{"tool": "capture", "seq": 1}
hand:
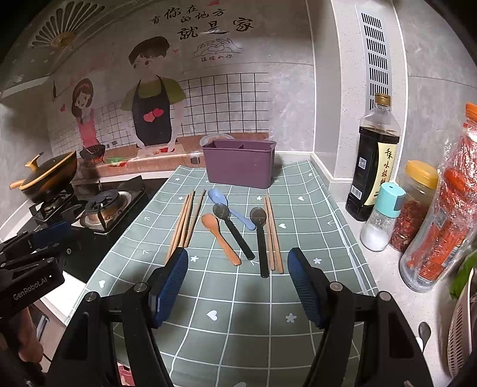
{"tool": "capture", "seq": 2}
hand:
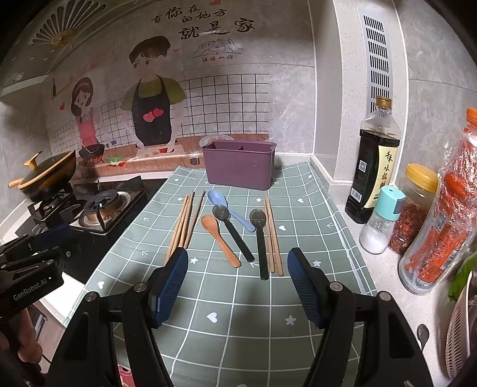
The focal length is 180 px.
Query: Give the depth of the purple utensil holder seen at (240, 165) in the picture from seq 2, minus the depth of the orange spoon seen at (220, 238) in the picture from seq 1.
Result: 13.4 cm.
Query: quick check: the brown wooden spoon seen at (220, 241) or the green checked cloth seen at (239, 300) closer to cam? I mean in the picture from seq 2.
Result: The green checked cloth.
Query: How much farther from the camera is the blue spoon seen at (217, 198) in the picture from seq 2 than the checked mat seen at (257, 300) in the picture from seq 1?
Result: 20.4 cm.
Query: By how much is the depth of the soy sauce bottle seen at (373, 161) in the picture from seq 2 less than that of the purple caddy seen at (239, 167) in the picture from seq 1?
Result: 19.6 cm.
